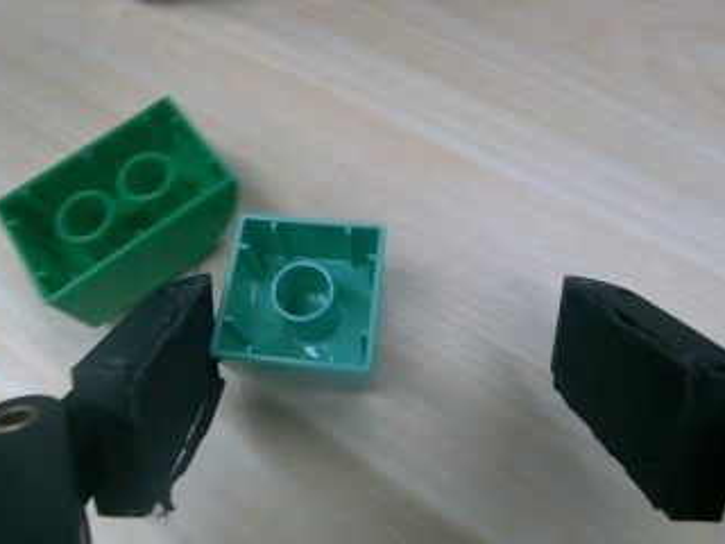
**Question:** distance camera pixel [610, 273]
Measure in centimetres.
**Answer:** It's roughly 12.3 cm from the lens.

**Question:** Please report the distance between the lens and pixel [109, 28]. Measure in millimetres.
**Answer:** About 163 mm from the camera.

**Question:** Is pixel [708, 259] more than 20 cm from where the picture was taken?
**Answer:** no

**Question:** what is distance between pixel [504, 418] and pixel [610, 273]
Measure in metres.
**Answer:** Estimated: 0.045 m.

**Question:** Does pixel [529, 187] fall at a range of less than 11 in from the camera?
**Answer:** yes

